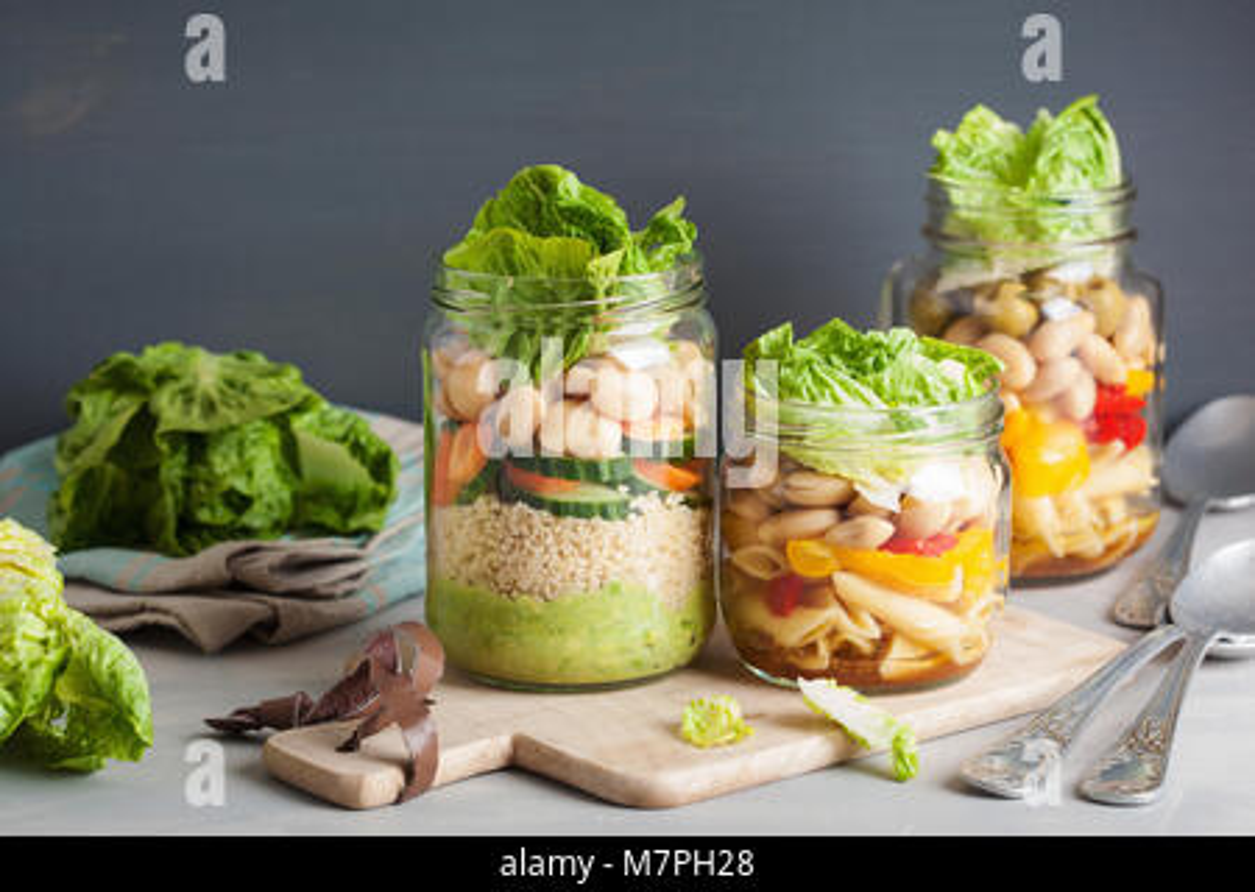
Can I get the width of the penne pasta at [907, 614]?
0.011 m.
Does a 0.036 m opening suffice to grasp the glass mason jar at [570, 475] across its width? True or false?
False.
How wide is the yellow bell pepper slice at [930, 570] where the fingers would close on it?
0.012 m.
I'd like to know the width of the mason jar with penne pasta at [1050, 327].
0.097 m.
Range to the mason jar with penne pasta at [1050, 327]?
0.961 m.
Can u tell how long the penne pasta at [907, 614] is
0.047 m.
